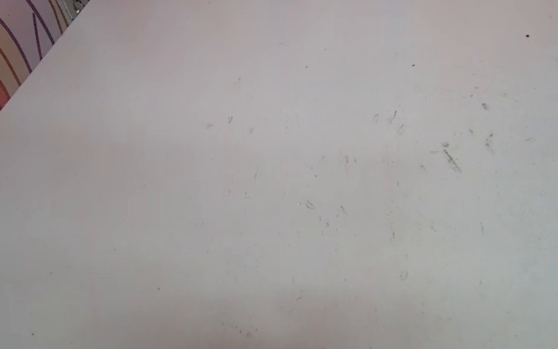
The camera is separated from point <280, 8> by 14.0 inches.
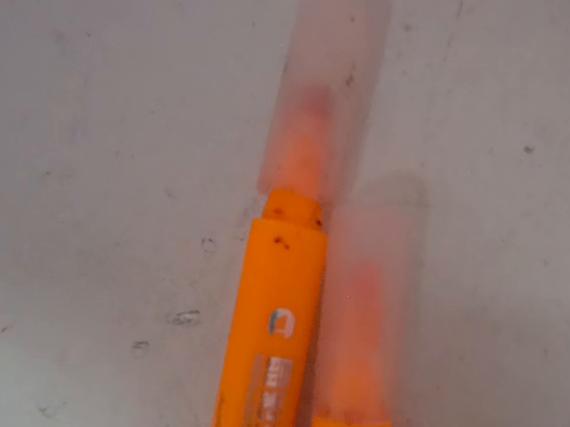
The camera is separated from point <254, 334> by 3.6 inches.
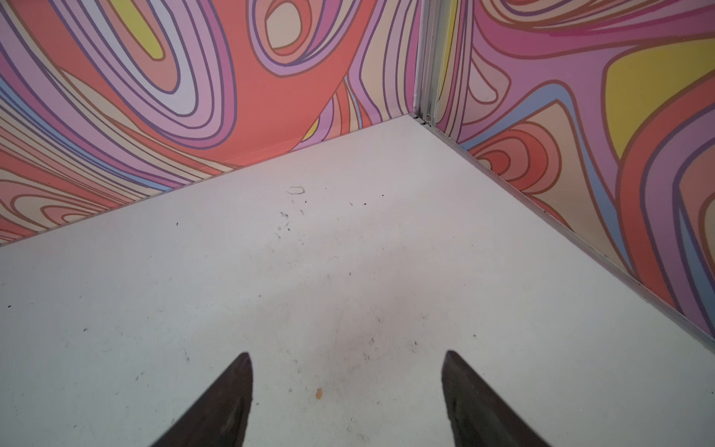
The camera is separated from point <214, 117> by 17.3 inches.
